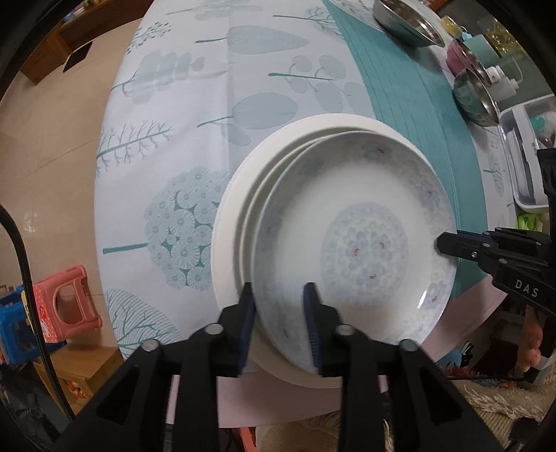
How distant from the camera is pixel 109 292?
0.421ft

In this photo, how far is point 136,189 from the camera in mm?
133

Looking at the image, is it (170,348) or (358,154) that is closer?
(170,348)

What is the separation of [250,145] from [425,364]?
0.165 m

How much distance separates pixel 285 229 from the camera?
0.440 feet

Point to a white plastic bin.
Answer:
(522, 157)

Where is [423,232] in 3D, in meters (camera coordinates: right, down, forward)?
(0.130, -0.003, 0.159)

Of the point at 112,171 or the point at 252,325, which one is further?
the point at 112,171

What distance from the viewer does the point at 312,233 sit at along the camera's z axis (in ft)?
0.462

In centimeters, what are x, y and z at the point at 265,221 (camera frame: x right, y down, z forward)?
(-0.7, -0.8, 11.9)

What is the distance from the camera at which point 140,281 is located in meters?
0.134

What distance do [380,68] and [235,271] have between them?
273mm

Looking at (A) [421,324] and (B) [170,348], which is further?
(A) [421,324]

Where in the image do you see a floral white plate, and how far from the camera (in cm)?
(351,244), 14.7 cm

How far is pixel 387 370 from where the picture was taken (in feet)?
0.202

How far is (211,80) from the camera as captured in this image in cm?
14.2

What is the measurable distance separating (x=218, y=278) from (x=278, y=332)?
5.0 centimetres

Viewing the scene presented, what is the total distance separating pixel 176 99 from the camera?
0.137m

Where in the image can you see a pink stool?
(70,301)

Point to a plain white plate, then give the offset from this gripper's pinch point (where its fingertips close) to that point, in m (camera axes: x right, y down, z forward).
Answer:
[229, 222], offset (-0.029, -0.043, -0.002)

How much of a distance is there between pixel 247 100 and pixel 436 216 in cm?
19.1
